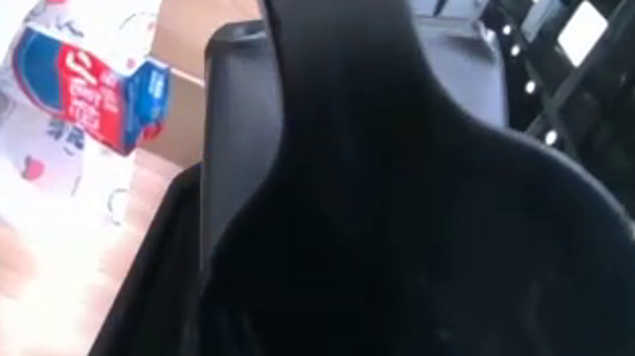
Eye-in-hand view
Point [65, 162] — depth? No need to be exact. 64 cm
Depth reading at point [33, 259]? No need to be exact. 72 cm
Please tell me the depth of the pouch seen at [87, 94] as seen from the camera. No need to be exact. 56 cm
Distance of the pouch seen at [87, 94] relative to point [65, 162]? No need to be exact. 11 cm
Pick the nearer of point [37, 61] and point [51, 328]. Point [37, 61]
